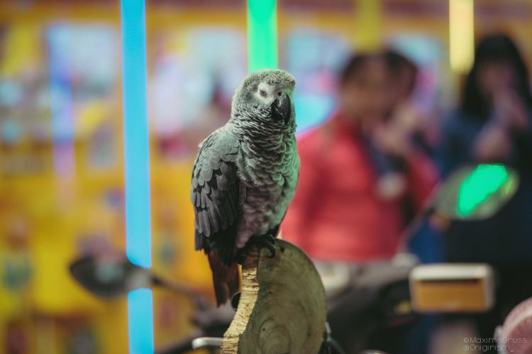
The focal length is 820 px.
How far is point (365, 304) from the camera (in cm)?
145.6
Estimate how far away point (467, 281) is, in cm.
136.7
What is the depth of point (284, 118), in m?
0.996
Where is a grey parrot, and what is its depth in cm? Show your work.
Position in the image: (246, 176)
Opposite edges: (218, 303), (274, 69)
Span in the image = sqrt((274 - 218)^2 + (303 - 69)^2) = 241 px
Real span ≈ 30.0 cm
Depth = focal length * real span / span in the image = 820 * 30.0 / 241 = 102.1 cm
